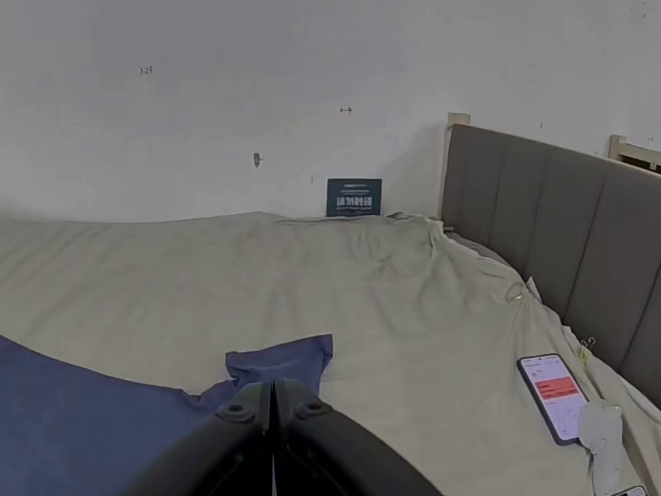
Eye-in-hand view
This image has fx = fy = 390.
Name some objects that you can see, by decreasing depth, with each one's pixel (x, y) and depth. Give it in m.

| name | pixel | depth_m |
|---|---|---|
| small dark sign | [345, 197] | 1.226 |
| smartphone | [559, 398] | 0.400 |

